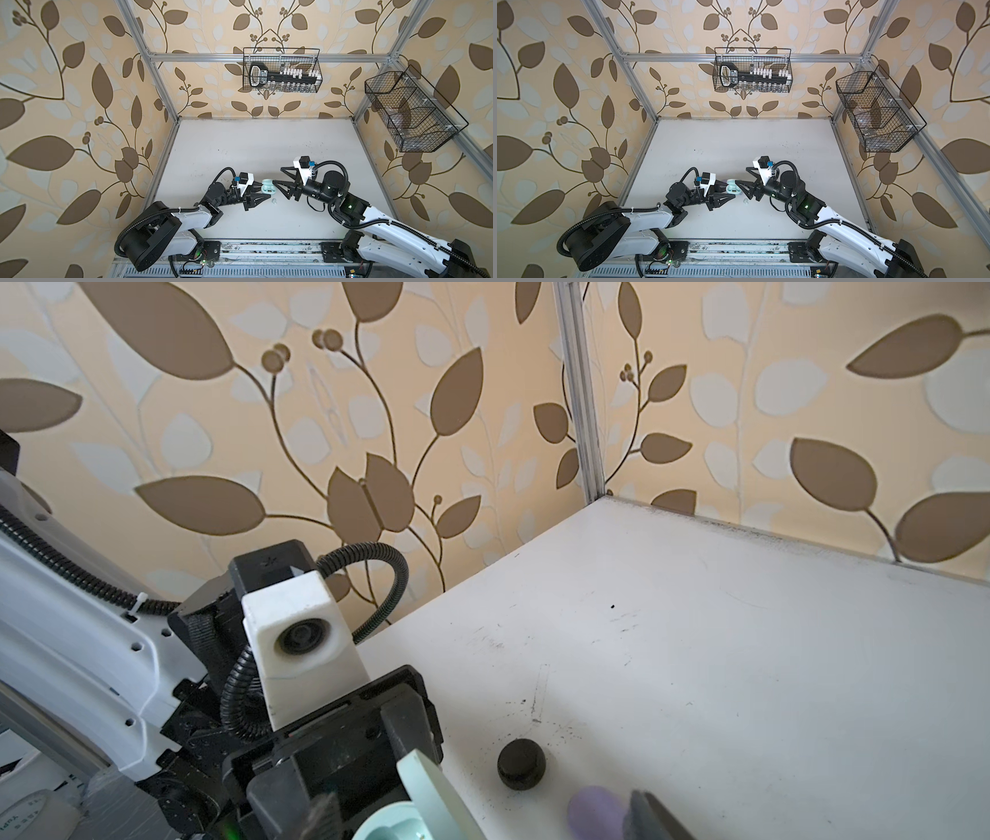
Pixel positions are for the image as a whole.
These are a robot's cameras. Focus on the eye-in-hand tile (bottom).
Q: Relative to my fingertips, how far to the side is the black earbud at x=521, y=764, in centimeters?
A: 4.1 cm to the right.
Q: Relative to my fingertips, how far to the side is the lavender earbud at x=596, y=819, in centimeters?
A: 9.7 cm to the right.
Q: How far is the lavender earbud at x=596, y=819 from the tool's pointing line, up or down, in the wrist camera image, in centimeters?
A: 21.2 cm down.
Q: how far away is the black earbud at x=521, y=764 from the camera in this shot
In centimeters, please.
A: 38.0 cm.
